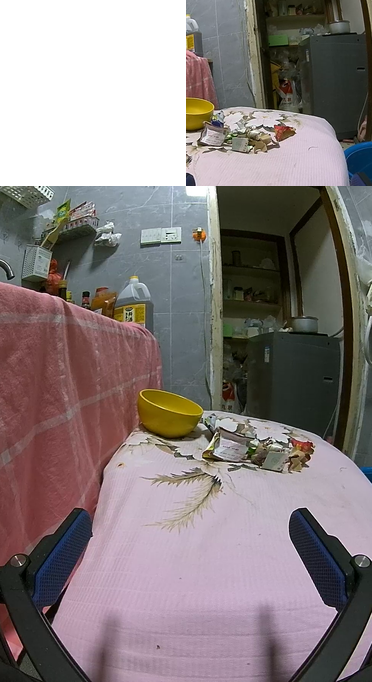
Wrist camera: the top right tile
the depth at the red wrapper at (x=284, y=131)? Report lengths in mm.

420

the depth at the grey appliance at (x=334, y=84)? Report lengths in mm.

1325

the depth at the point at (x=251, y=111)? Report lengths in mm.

574

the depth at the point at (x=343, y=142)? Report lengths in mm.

1393

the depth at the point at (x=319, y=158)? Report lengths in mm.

329

